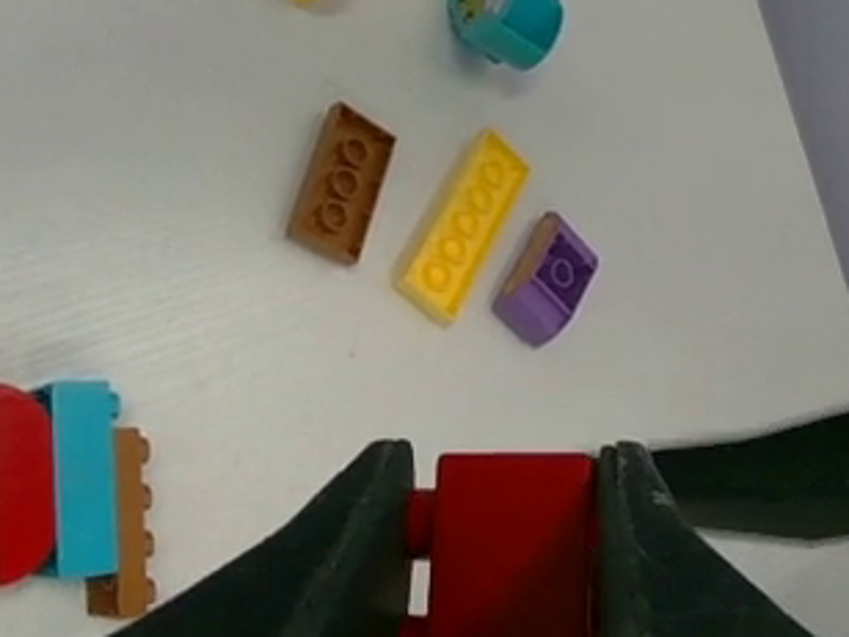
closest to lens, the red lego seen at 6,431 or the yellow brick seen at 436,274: The red lego
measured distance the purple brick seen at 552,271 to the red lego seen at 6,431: 26.0 cm
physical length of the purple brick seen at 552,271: 5.7 cm
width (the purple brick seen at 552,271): 3.5 cm
